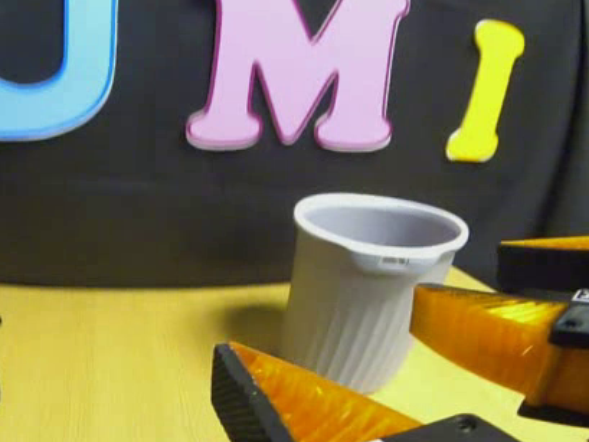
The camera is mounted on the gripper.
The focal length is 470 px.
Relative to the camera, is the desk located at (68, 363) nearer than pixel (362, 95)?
Yes
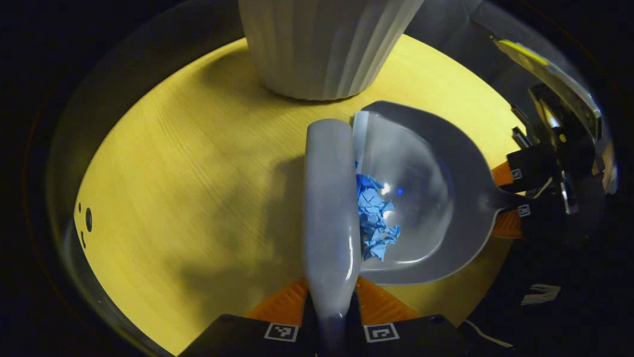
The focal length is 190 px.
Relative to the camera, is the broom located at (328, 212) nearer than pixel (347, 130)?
Yes
